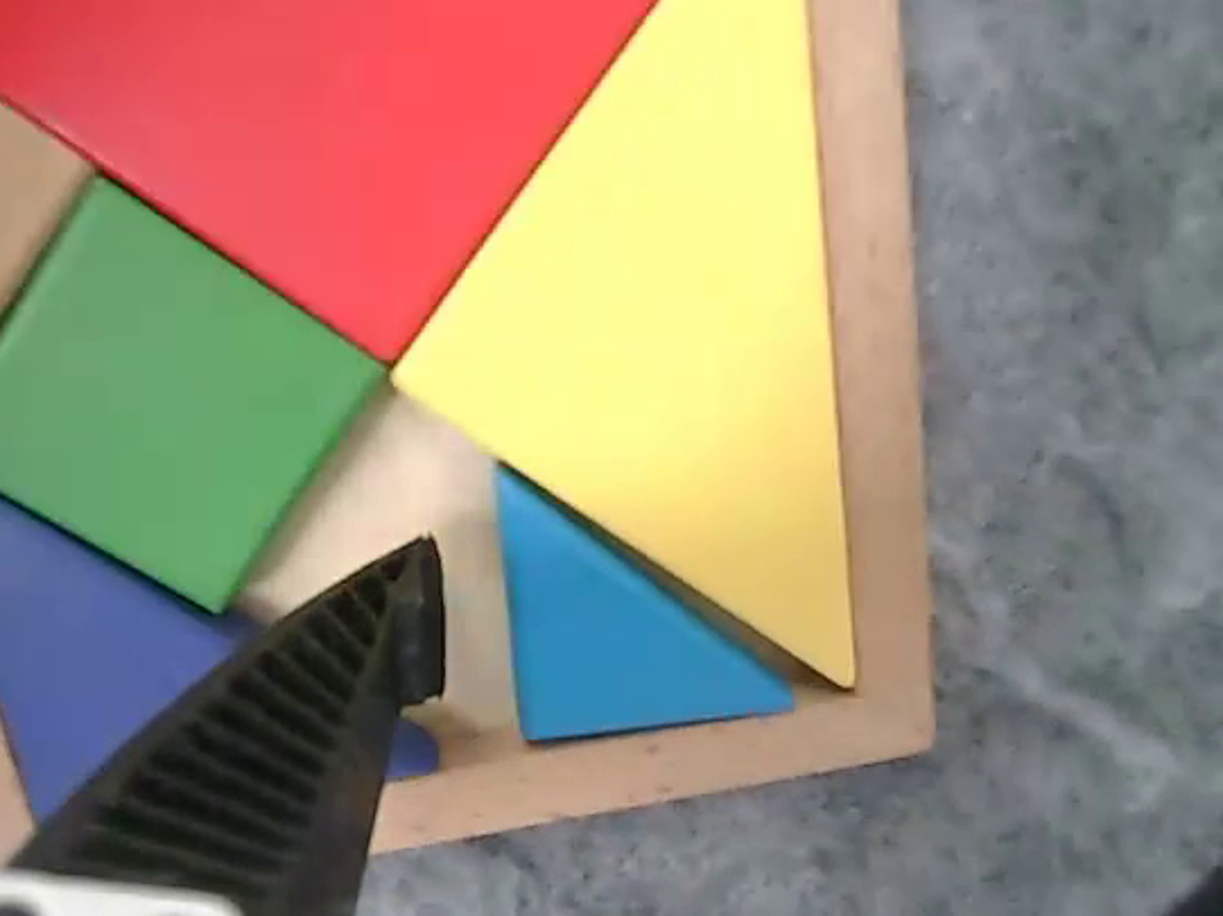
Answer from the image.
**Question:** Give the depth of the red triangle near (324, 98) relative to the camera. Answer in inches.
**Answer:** 4.6 inches

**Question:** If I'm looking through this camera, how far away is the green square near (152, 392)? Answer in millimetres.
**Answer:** 121 millimetres

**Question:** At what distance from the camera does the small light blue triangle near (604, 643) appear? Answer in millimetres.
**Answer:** 129 millimetres

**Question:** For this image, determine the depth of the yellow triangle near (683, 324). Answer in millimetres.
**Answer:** 125 millimetres

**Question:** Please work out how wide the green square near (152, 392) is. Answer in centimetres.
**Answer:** 3.9 centimetres

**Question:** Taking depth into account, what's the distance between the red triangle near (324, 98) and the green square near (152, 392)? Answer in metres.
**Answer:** 0.040 metres

